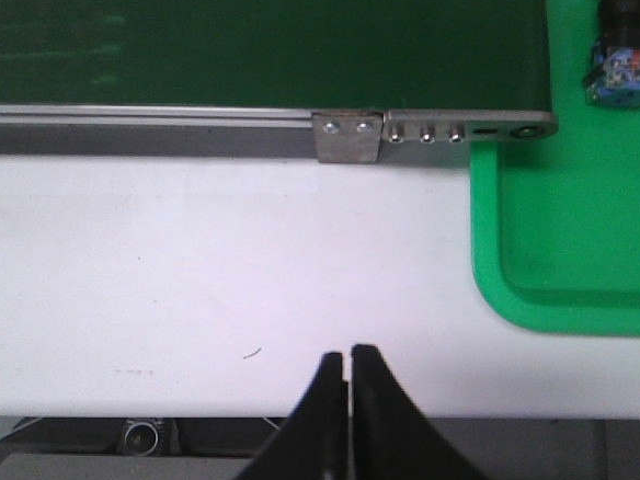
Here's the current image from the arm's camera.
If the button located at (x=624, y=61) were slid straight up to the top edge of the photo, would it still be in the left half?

no

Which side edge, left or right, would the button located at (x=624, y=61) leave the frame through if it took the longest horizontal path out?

left

